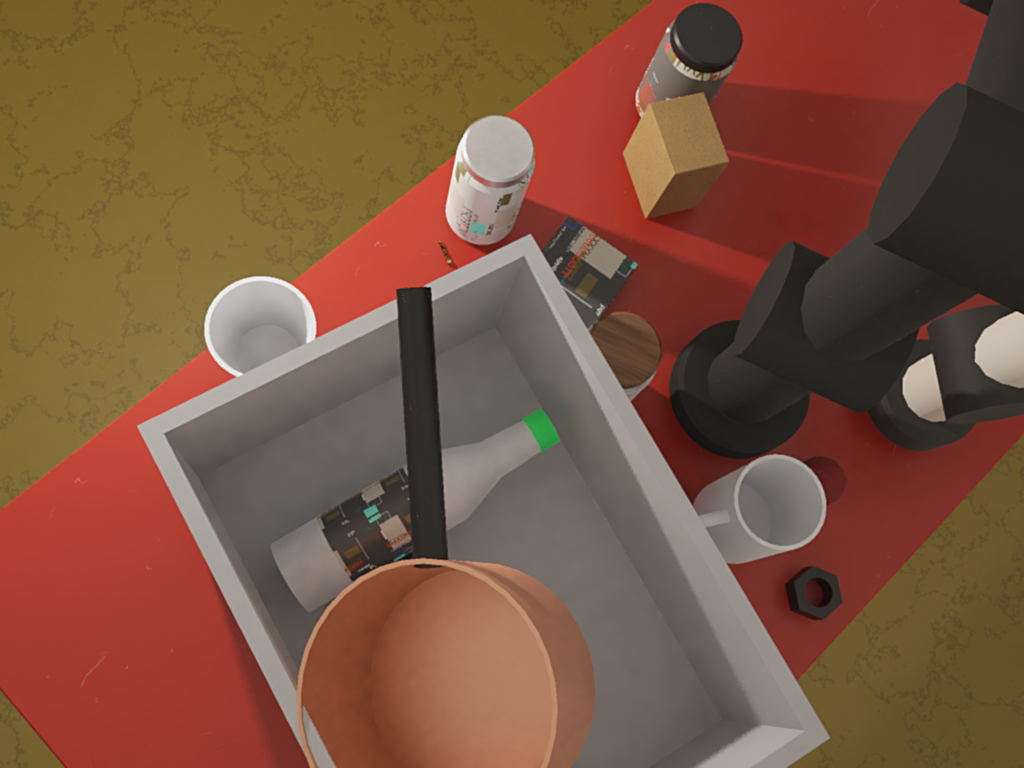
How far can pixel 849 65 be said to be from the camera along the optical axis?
105.5cm

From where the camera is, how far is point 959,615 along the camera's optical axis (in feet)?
5.734

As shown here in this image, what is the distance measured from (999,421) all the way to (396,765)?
0.618m

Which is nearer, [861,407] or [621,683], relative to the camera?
[861,407]

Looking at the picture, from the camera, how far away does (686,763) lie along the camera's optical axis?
805 millimetres

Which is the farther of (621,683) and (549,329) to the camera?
(621,683)

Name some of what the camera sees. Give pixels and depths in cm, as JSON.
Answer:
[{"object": "box", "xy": [675, 155], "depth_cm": 89.8}, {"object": "jar", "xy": [490, 179], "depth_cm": 83.0}]

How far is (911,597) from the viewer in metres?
1.744

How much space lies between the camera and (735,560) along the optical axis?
2.923ft

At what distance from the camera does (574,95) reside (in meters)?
1.004

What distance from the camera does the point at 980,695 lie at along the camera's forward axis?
5.640 ft

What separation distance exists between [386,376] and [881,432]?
0.438 metres

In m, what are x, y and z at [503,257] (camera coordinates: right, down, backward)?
(-0.006, -0.090, -0.770)

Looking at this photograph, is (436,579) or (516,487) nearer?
(436,579)

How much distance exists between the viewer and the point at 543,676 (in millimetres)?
718

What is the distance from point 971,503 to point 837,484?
103.4 centimetres

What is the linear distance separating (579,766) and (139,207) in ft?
4.060

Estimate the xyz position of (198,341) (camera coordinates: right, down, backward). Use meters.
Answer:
(-0.489, -0.066, -1.686)
